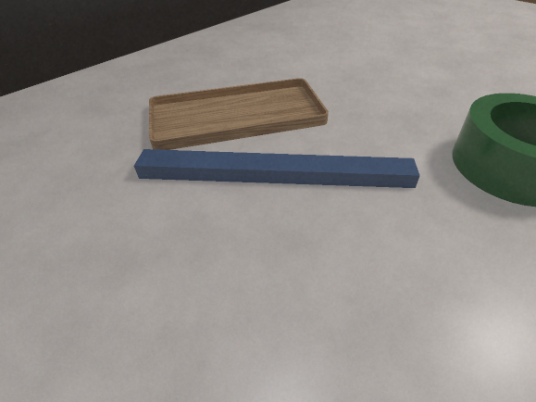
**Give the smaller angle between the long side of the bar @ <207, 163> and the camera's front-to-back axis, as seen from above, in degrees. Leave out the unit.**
82

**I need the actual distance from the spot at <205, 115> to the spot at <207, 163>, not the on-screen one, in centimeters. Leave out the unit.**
10.5

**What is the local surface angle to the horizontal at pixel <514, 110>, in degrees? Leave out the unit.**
90

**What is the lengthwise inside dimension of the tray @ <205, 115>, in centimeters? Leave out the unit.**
18.4

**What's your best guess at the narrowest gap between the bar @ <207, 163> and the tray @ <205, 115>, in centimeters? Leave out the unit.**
1.7

